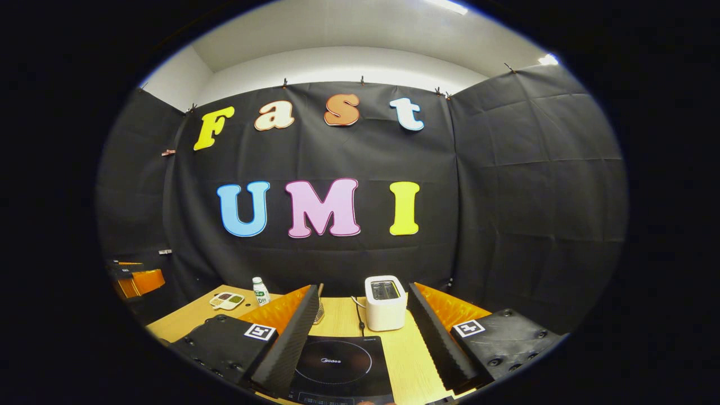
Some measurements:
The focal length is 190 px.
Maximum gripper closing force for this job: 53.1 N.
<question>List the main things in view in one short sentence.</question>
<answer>A white toaster-like appliance, a black cooktop, a small bottle and a pale tray sit on a table in front of black curtains with colourful letters.</answer>
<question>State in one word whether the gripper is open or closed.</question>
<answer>Open</answer>
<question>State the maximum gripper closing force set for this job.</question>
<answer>53.1 N</answer>
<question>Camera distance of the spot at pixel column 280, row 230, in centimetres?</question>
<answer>approx. 89.2 cm</answer>
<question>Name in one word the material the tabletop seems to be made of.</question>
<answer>Wood</answer>
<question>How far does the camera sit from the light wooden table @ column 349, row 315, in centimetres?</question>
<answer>approx. 60.3 cm</answer>
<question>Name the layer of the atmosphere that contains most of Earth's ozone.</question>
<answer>The stratosphere</answer>
